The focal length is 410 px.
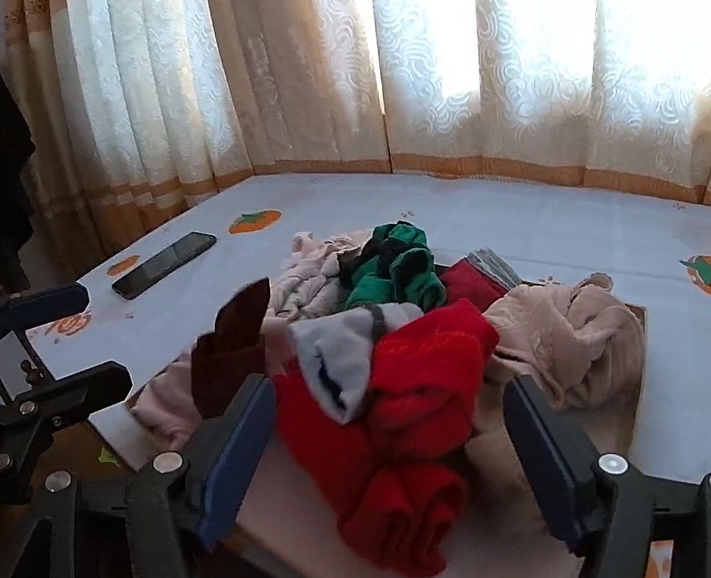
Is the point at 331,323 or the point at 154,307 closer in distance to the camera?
the point at 331,323

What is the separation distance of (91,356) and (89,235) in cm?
123.9

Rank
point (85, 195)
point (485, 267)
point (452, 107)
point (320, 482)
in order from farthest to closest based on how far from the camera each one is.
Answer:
point (85, 195) > point (452, 107) > point (485, 267) > point (320, 482)

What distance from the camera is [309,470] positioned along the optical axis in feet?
0.63

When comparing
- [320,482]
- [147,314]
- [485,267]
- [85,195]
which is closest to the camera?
[320,482]

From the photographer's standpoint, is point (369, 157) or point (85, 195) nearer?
point (369, 157)

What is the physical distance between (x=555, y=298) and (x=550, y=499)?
0.612ft

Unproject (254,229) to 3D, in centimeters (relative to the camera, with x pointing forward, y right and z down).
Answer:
(54.8, -14.0, -8.0)

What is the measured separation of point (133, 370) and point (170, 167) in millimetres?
706

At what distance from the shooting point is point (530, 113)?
50.1cm

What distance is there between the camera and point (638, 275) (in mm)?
324

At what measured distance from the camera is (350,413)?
18.3cm

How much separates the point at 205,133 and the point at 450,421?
82.5 centimetres

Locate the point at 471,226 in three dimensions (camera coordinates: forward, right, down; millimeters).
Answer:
(462, 136, -73)

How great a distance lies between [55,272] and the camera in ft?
4.30

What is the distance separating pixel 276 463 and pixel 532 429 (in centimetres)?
18.7

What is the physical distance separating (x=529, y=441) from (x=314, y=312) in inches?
9.35

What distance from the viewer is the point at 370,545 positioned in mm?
157

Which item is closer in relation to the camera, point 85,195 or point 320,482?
point 320,482

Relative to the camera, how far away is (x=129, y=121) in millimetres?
852

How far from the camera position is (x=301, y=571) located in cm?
17.1

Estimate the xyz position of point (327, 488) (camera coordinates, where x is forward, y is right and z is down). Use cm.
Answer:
(18.2, -1.5, 9.7)

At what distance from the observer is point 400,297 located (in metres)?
0.26
